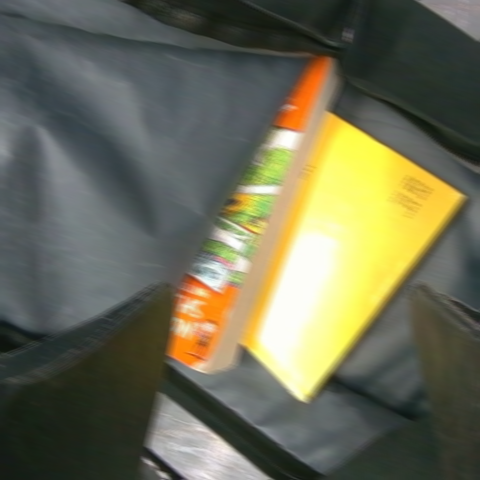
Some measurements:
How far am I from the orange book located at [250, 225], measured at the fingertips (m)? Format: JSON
{"estimate_m": 0.101}
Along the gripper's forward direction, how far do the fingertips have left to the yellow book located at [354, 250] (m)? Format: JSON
{"estimate_m": 0.073}
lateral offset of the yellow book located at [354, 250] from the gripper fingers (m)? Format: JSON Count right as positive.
{"right_m": 0.036}
